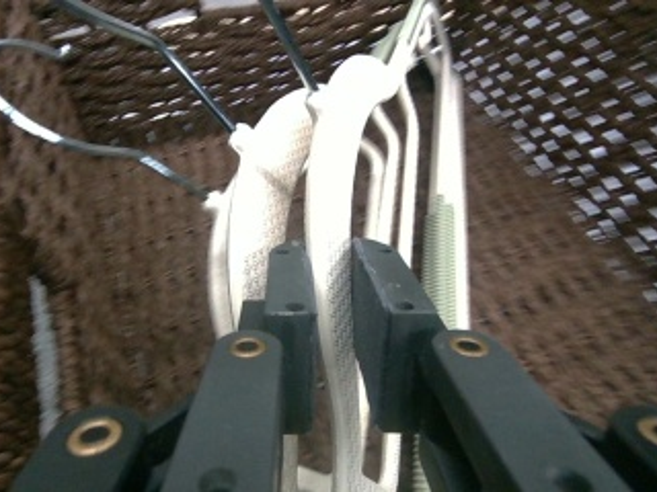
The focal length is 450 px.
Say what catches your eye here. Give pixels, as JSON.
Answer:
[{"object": "hanger", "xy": [335, 193]}]

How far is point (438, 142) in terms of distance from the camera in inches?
11.22

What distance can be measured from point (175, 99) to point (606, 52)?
0.733 ft

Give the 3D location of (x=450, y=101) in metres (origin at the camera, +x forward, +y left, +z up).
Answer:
(0.301, -0.080, 0.096)

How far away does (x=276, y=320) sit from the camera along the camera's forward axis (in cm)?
7.7

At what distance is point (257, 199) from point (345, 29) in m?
0.186

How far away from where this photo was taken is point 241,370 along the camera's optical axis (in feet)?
0.212

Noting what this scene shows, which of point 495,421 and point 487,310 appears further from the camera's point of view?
point 487,310

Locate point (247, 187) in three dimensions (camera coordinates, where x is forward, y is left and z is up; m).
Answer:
(0.126, 0.023, 0.017)

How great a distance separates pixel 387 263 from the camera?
0.319 ft

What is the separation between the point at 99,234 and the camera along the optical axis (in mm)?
218

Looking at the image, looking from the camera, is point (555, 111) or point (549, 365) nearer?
point (549, 365)

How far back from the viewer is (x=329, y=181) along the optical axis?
10.9 cm

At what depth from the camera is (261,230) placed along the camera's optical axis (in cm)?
12.4

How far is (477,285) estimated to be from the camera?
0.235 m

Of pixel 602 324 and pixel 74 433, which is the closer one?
pixel 74 433

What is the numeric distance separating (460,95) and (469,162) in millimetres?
59
